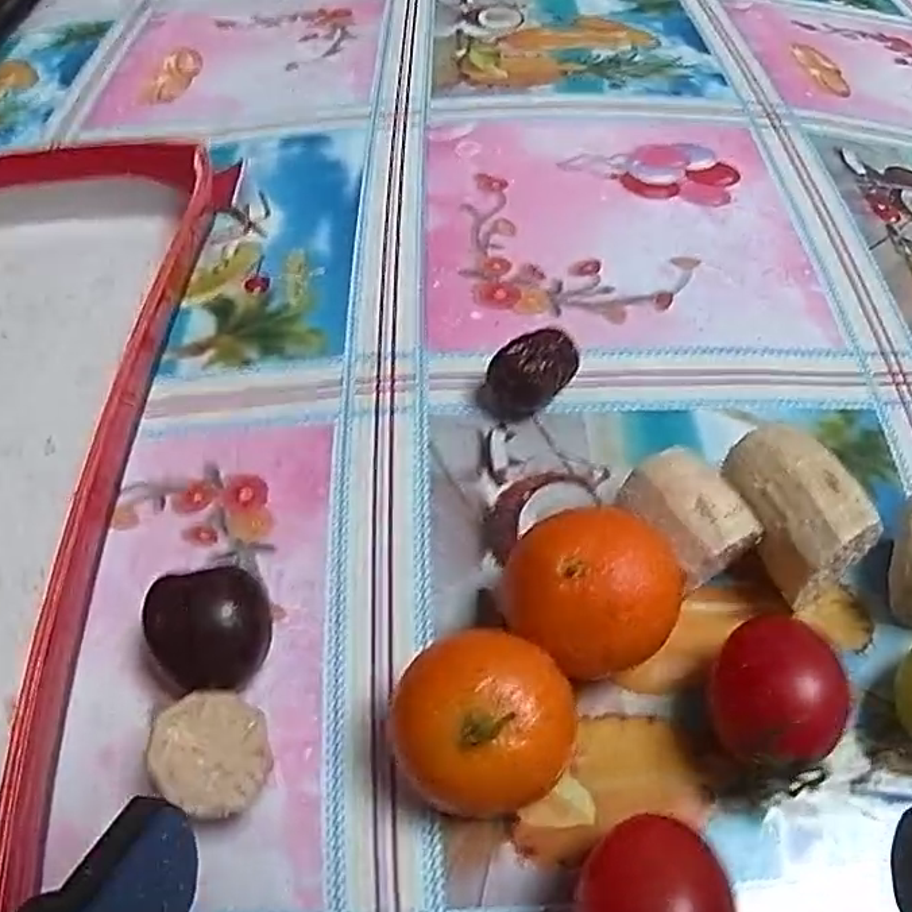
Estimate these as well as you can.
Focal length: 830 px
### If the wrist turned the camera toward the red tomato at <775, 699>, would it be turning right or left?
Right

### Would tapping the red tomato at <775, 699> from the left move it closer to the middle of the image?
No

